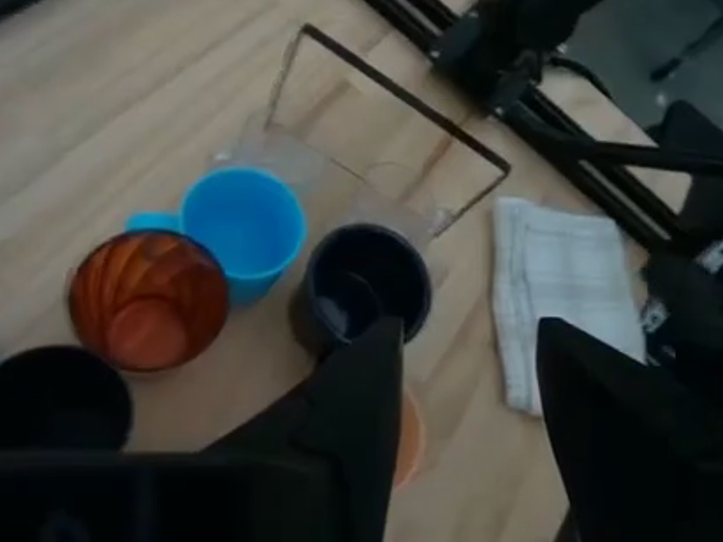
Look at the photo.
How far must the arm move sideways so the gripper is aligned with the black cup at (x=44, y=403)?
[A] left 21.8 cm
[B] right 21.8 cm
[A] left 21.8 cm
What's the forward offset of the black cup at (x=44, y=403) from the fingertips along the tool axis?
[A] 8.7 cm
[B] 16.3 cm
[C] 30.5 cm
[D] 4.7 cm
[B] 16.3 cm
